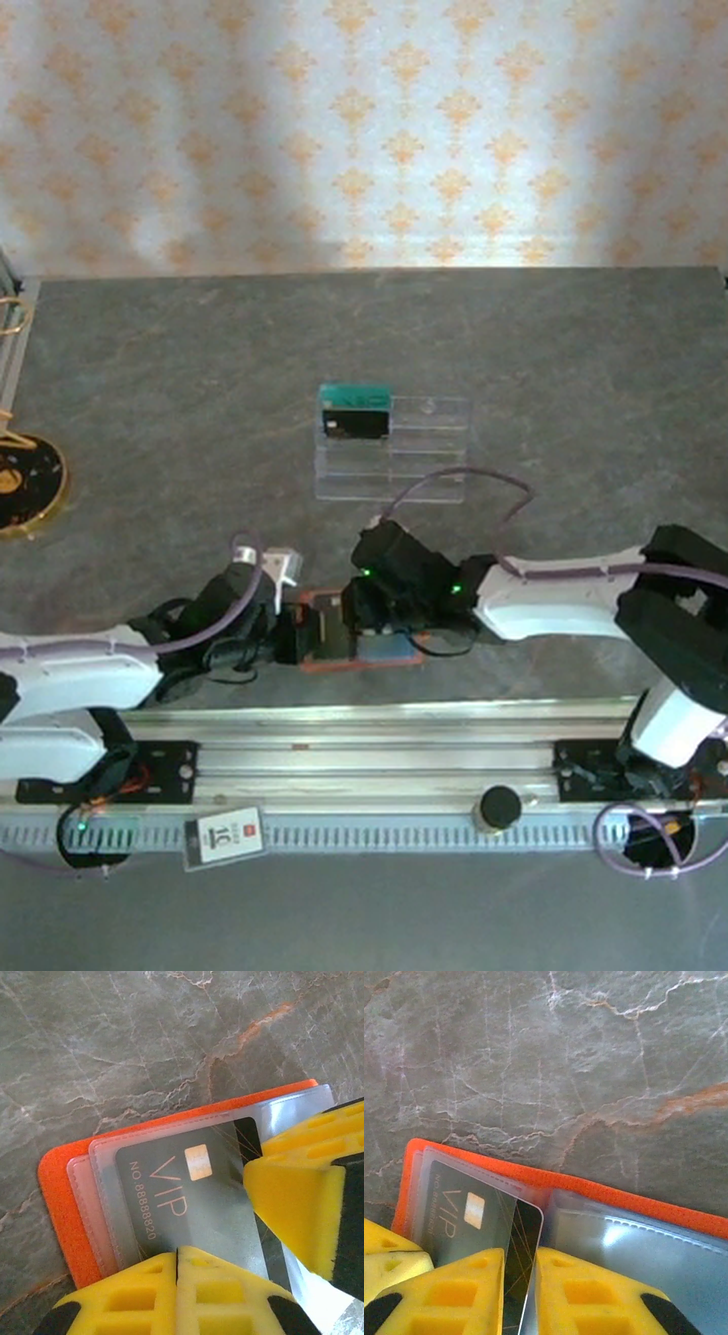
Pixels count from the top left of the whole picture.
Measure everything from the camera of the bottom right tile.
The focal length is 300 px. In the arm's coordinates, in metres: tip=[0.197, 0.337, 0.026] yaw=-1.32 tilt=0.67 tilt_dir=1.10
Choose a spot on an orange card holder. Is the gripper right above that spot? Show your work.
Orange card holder: at (502, 1170)
Where the gripper would land: (520, 1261)
Gap right in the image ≈ -0.012 m
Gap up in the image ≈ 0.028 m
Image right, in the arm's axes = (cos(yaw), sin(yaw)) = (cos(-1.32), sin(-1.32)) = (0.248, -0.969)
Image up, in the arm's axes = (-sin(yaw), cos(yaw)) = (0.969, 0.248)
Move = gap right × image right + gap up × image up = -0.012 × (0.248, -0.969) + 0.028 × (0.969, 0.248) = (0.024, 0.019) m
New position = tip + move = (0.197, 0.337) + (0.024, 0.019) = (0.221, 0.356) m
Distance to move = √(0.024² + 0.019²) = 0.031 m
Lined up (within 0.02 m)? 0.031 ≥ 0.02, so no
